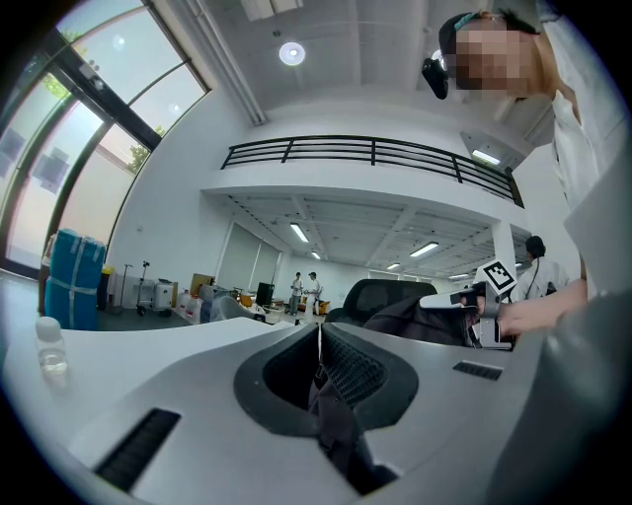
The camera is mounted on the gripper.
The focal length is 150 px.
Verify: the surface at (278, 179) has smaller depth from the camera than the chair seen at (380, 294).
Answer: No.
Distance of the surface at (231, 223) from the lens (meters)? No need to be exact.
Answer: 3.35 meters.
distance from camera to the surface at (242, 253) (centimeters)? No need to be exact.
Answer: 401 centimeters.
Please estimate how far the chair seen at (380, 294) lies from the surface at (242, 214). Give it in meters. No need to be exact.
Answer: 3.97 meters.
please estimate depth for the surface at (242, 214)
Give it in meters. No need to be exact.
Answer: 3.64 meters.
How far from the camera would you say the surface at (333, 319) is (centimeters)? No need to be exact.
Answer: 58 centimeters.
